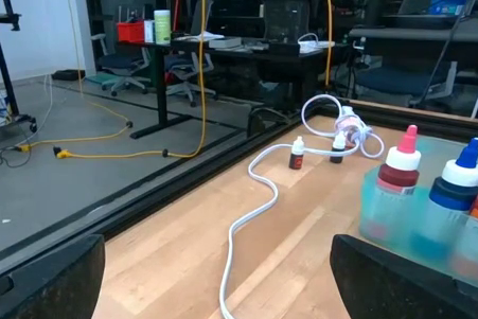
Say whether the white cap at (460,176) is less than 200 mm from the pincer tips. True or false? False.
